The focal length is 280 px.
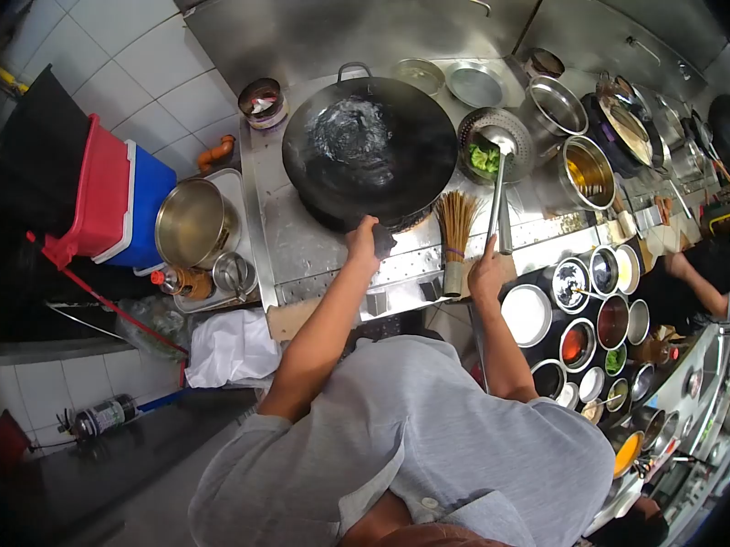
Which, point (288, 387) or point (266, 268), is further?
point (266, 268)

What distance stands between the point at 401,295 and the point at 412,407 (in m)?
0.48

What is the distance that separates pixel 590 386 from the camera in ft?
2.11

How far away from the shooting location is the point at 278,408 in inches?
13.46

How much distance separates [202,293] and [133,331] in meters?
0.84

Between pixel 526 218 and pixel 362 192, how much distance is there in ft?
1.71

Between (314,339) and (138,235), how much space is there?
752mm

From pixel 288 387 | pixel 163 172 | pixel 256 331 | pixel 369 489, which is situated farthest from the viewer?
pixel 256 331

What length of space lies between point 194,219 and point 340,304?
23.97 inches

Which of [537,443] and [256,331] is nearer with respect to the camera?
[537,443]

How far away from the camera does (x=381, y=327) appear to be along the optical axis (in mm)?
1380

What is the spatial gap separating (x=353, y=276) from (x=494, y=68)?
3.312 ft

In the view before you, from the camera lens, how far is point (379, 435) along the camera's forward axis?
0.775ft

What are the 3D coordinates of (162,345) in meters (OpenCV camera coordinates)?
(-1.107, 0.411, 1.209)

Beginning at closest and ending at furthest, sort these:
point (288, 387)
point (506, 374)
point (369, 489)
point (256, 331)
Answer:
1. point (369, 489)
2. point (288, 387)
3. point (506, 374)
4. point (256, 331)

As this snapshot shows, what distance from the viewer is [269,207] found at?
791 millimetres

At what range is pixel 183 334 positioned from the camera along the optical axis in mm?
1240

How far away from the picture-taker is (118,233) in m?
0.61

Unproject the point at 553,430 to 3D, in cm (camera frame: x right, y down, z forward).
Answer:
(18.4, 15.6, 19.6)

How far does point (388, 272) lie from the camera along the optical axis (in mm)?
787

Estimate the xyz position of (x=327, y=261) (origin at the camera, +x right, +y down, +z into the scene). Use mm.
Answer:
(-107, -34, 796)

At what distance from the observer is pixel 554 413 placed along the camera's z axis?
218mm

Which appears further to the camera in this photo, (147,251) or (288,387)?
(147,251)
